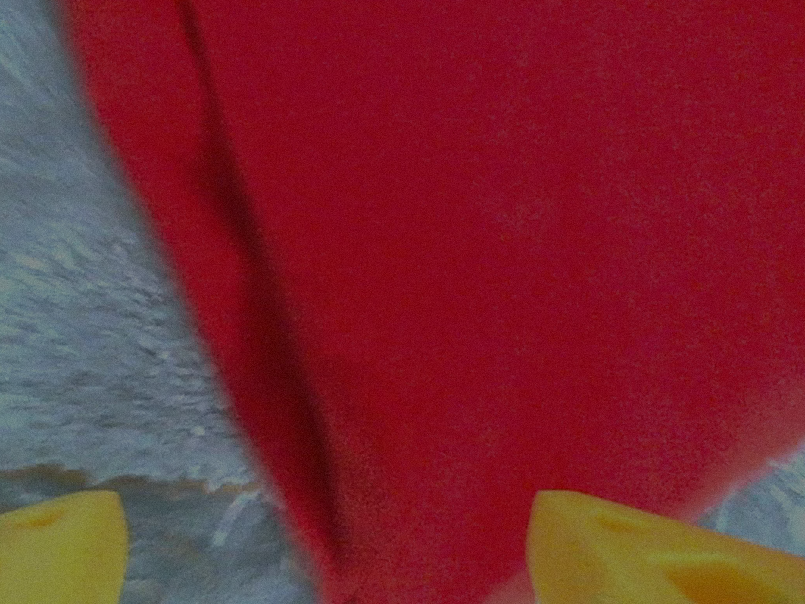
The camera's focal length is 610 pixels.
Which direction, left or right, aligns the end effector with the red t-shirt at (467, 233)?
right
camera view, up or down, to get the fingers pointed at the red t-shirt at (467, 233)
up
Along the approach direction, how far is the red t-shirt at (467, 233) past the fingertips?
roughly 2.8 inches
